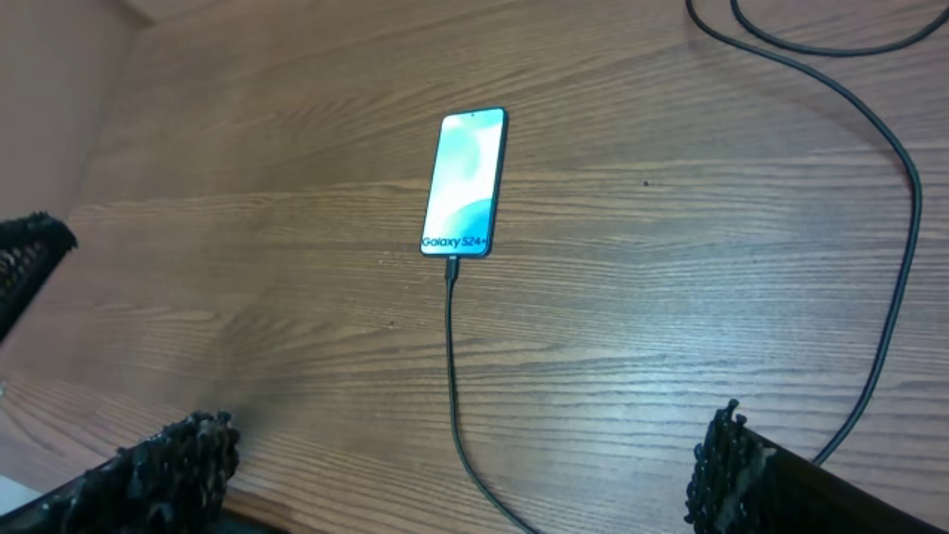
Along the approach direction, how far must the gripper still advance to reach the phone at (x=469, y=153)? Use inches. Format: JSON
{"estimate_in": 16.6}
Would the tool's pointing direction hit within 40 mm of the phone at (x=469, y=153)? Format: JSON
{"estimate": true}
